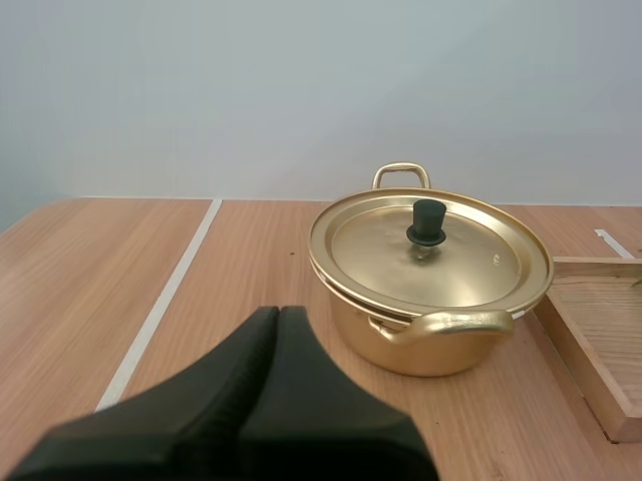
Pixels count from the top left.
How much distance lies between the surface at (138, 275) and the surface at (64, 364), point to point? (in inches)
4.3
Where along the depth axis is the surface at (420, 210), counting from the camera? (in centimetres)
27.3
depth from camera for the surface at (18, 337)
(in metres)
0.304
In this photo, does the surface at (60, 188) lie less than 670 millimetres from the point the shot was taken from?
Yep.
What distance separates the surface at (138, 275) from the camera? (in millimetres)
373
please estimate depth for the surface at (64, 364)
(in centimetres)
28.2
